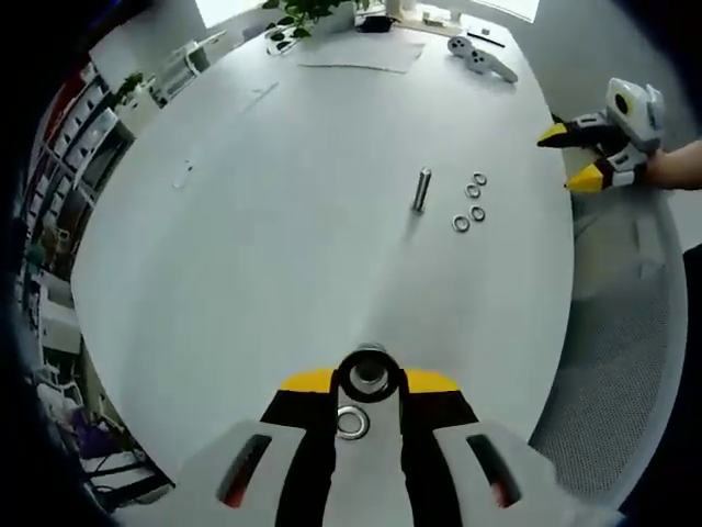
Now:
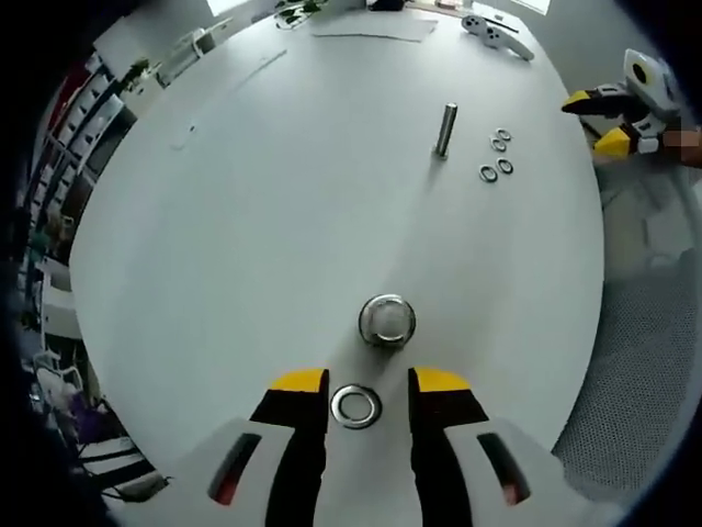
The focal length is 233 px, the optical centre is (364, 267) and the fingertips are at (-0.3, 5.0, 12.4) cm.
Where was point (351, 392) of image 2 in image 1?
[345, 412]
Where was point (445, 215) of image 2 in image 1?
[421, 266]
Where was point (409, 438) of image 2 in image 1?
[399, 440]
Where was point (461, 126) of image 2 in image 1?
[438, 174]
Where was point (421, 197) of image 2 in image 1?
[400, 248]
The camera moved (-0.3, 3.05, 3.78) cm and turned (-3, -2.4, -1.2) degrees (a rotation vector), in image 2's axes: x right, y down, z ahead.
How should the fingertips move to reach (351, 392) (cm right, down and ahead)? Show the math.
Same point in image 1: (345, 412)
Lens distortion: too large to triangulate
Depth ≈ 14.7 cm
Right of the camera ≈ -0.9 cm
Down from the camera ≈ 8.8 cm
From the fingertips = (right, down, depth) - fingertips = (-0.9, 8.8, 14.7) - (-0.3, 5.0, 12.4) = (-0.6, 3.8, 2.3) cm
Between the fingers? no
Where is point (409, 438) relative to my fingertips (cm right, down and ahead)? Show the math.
Same point in image 1: (399, 440)
Lens distortion: too large to triangulate
Depth ≈ 13.4 cm
Right of the camera ≈ 3.3 cm
Down from the camera ≈ 12.5 cm
From the fingertips = (right, down, depth) - fingertips = (3.3, 12.5, 13.4) - (-0.3, 5.0, 12.4) = (3.6, 7.5, 1.0) cm
Between the fingers? no
